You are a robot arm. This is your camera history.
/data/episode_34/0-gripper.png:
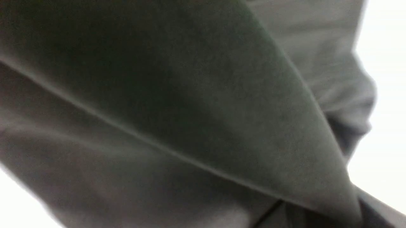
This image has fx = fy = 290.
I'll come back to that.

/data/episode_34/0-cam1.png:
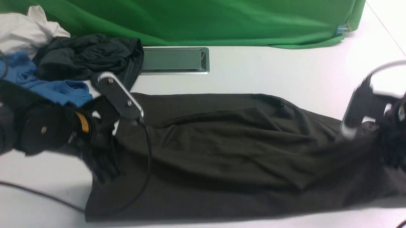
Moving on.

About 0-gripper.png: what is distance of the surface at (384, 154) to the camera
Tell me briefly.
The depth is 0.254 m.
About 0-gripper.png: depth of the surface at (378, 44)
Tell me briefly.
0.208 m or so.
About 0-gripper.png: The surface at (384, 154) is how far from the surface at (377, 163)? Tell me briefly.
Roughly 0.010 m in a straight line.
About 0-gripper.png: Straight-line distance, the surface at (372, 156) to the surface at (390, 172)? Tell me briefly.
Straight line: 0.033 m.
